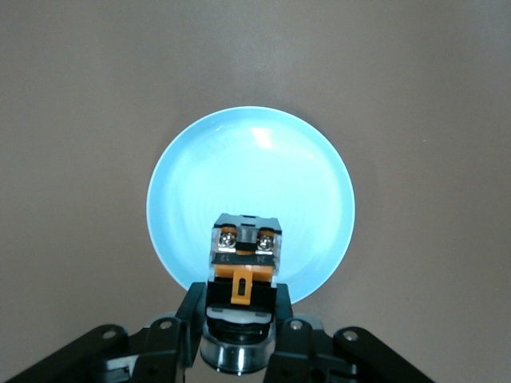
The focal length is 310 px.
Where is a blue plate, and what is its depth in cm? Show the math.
Location: (245, 159)
Endpoints: (148, 188), (353, 214)
Span in pixels = sqrt((353 - 148)**2 + (214 - 188)**2) = 207 px
True span ~ 18.4 cm
Distance = focal length * true span / span in pixels = 310 * 18.4 / 207 = 27.6 cm
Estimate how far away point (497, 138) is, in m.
0.289
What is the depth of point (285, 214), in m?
0.292
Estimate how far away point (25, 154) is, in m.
0.288
